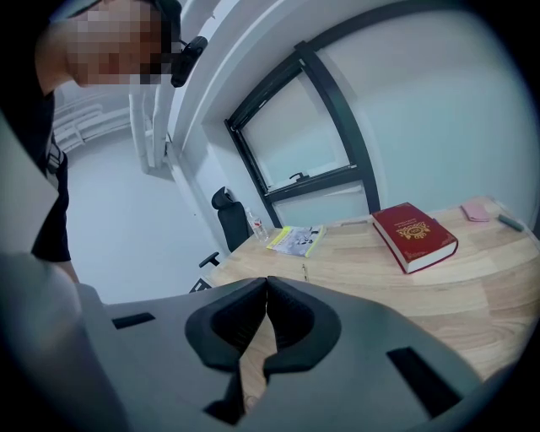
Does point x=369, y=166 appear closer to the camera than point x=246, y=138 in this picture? yes
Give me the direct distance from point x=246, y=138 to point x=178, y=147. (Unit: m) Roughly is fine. 1.03
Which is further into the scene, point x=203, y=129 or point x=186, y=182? point x=186, y=182
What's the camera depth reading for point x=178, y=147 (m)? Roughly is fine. 1.38
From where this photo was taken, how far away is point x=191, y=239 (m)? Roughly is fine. 1.64
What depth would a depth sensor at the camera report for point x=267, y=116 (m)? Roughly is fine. 0.90
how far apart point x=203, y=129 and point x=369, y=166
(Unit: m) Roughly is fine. 1.31
